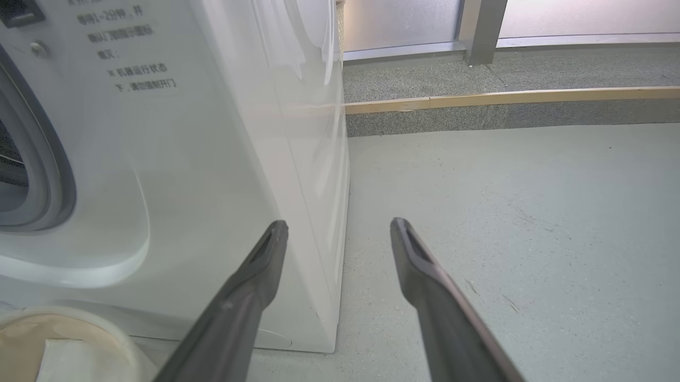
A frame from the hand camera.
Of pixel 415,265 and pixel 385,201, which has the smaller depth? Return JSON.

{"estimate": "pixel 415,265"}

I'm trying to tell which is farther from the camera, pixel 554,208 or pixel 210,45. Return JSON.

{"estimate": "pixel 554,208"}

Tell me the distance between pixel 85,326 and pixel 415,265. Use metres. Return JSON.

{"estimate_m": 0.406}

I'd like the distance from the camera to pixel 370,196. Use metres. Return JSON.

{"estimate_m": 0.684}

Which object has the greater depth, pixel 141,40 or pixel 85,326? Return JSON.

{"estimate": "pixel 85,326"}

Tell me the distance between pixel 385,201 and pixel 554,208. Use metres. Return JSON.

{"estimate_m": 0.388}

If you stretched a string from pixel 210,45 straight to pixel 141,40, how long would it be? Use metres. Return JSON.

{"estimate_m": 0.026}

